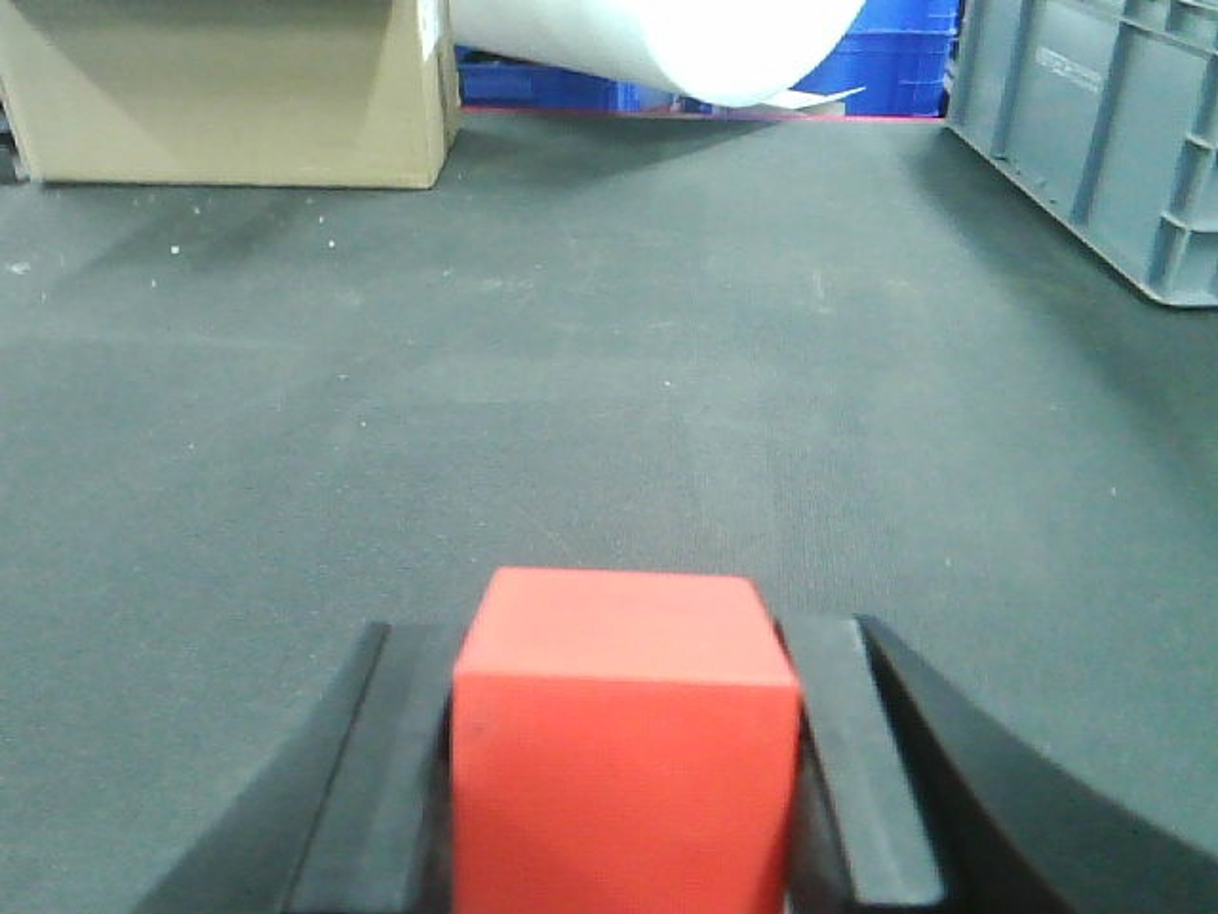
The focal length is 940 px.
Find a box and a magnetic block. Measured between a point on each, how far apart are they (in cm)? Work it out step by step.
Box: at (231, 98), depth ≈ 97.2 cm
Magnetic block: at (627, 732), depth ≈ 8.8 cm
Gap in the image plane ≈ 53.0 cm
Depth gap = 97.2 - 8.8 = 88.4 cm
Total distance = √(gap in the image plane² + depth gap²) = √(53.0² + 88.4²) = 103.1 cm
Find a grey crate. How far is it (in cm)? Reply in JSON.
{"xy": [1104, 134], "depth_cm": 81.8}
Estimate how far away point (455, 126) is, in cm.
115.5
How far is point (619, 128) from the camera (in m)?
1.191
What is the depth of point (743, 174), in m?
1.039
